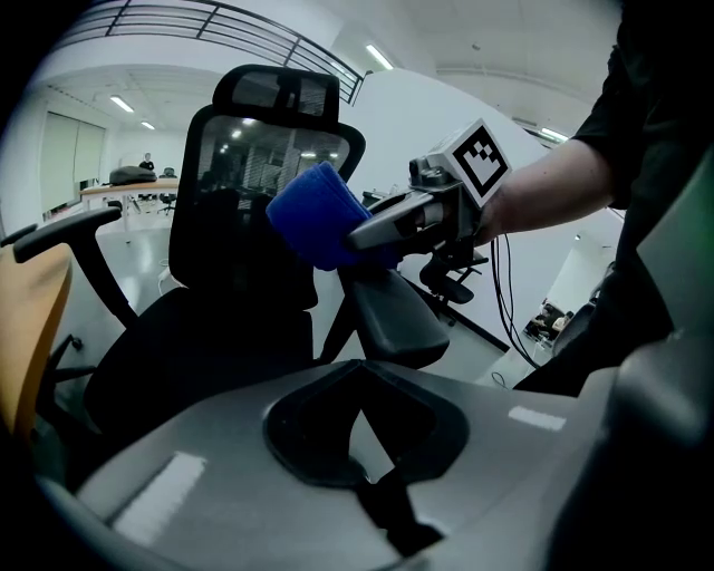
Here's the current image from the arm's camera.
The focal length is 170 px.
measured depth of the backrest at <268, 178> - 0.365 m
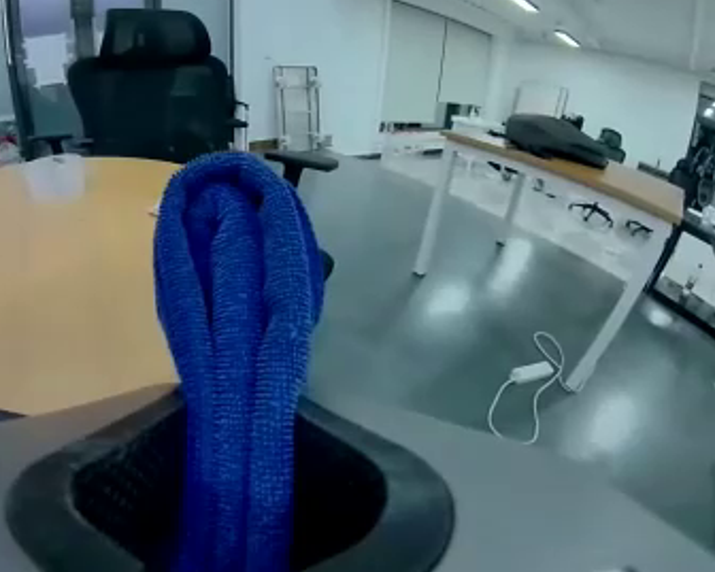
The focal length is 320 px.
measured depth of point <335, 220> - 2.325 m
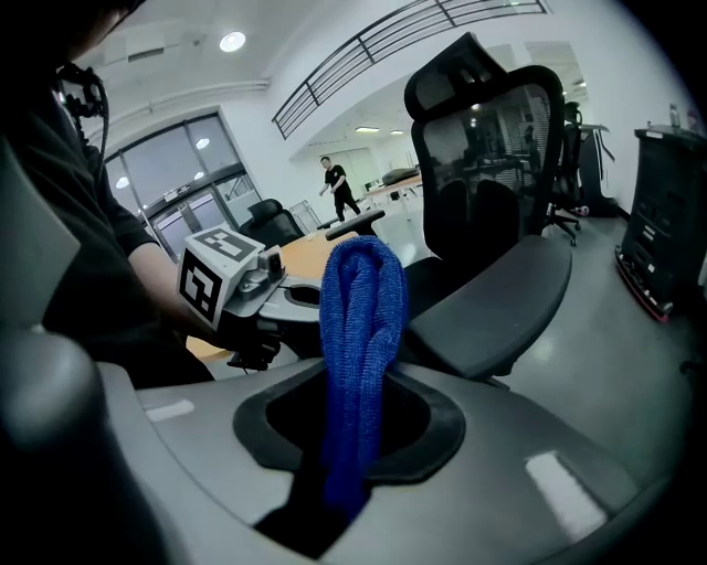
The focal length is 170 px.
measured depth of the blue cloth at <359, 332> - 0.089 m
